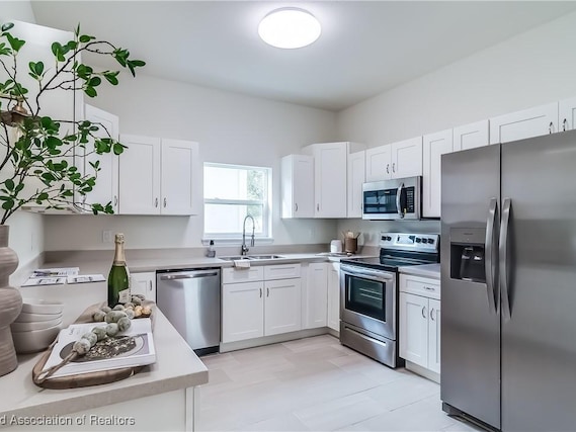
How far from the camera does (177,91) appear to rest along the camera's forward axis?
3.78 m

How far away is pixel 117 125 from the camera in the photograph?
10.2 feet

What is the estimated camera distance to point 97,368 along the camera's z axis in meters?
0.80

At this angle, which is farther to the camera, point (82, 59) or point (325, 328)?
point (325, 328)

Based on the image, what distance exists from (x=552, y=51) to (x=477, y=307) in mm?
2112

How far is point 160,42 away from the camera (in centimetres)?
294

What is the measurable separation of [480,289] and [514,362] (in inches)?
16.9

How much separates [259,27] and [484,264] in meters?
2.33

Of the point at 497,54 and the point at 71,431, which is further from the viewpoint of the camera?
the point at 497,54

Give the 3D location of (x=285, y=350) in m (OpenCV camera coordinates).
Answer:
(-0.02, 1.38, 3.54)

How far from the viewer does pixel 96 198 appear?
2.95 meters

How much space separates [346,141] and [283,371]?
308cm

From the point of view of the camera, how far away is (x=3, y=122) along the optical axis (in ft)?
3.34

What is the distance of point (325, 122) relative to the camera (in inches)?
191

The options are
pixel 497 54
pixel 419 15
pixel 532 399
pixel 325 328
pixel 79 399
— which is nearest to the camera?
pixel 79 399

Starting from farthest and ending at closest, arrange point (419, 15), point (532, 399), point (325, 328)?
point (325, 328) → point (419, 15) → point (532, 399)

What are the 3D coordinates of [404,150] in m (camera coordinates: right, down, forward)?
(1.16, -0.66, 3.48)

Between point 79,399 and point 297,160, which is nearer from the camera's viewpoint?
point 79,399

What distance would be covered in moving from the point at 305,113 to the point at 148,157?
2.25 metres

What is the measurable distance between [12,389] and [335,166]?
12.5 ft

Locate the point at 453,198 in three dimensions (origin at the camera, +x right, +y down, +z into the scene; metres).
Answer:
(1.13, -0.12, 2.40)

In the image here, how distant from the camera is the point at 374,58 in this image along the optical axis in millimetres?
3286

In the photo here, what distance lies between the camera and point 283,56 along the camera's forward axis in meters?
3.20
